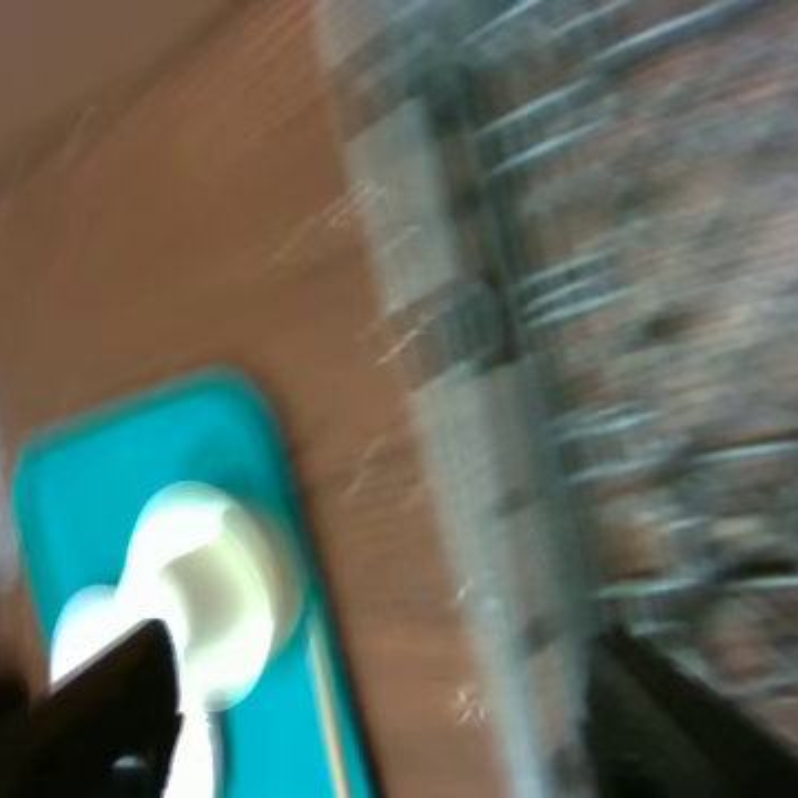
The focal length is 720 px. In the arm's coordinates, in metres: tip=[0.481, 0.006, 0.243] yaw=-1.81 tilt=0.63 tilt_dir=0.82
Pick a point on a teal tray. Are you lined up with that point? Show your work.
Teal tray: pixel (191, 431)
Spot straight below the gripper: (694, 419)
Offset right in the image ≈ -0.311 m
Offset up in the image ≈ -0.040 m
Image right, in the arm's axes = (cos(yaw), sin(yaw)) = (cos(-1.81), sin(-1.81)) = (-0.237, -0.972)
Image up, in the arm's axes = (-sin(yaw), cos(yaw)) = (0.972, -0.237)
Move = offset right · image right + offset up · image up = -0.311 · (-0.237, -0.972) + (-0.040) · (0.972, -0.237) = (0.035, 0.312) m
New position = tip + move = (0.481, 0.006) + (0.035, 0.312) = (0.516, 0.318) m
Distance to move = √(0.035² + 0.312²) = 0.314 m
Lined up (within 0.02 m)? 0.314 ≥ 0.02, so no
